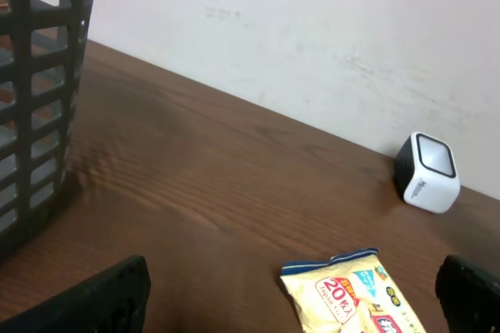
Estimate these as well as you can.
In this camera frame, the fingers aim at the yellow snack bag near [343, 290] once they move down.
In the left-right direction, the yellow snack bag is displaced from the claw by 5 centimetres to the right.
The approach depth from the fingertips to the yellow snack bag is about 12 centimetres.
